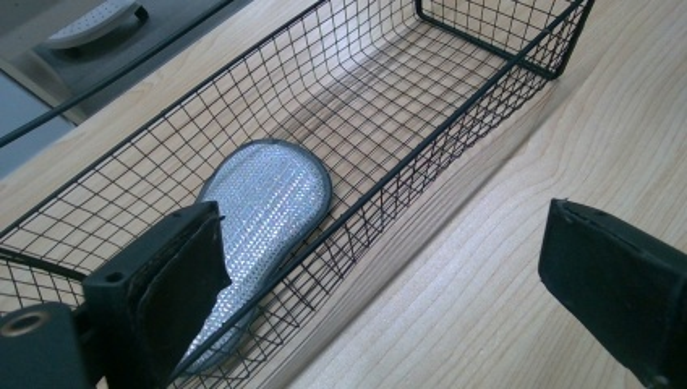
(1) Say the depth of point (183,253). (Unit: metres)
Solution: Maybe 0.072 m.
(2) whats closer to the camera point (161,277) or point (284,28)
Solution: Point (161,277), it seems.
(3) In terms of depth, which comes first from the camera: point (597,232) or point (428,196)?
Solution: Point (597,232) is nearer.
(4) Tell me the distance from the viewpoint to point (584,62). (Unit: metres)
Solution: 0.274 m, roughly.
(5) Camera-to-point (297,346) range (metres)?
Solution: Looks like 0.218 m.
(6) If you measured straight from point (183,253) to point (597,232) with a ruler, what would you get (metres)?
Solution: 0.087 m or so.
(7) Let me check the distance from point (161,277) to point (297,346). (Unit: metres)
Solution: The distance is about 0.172 m.
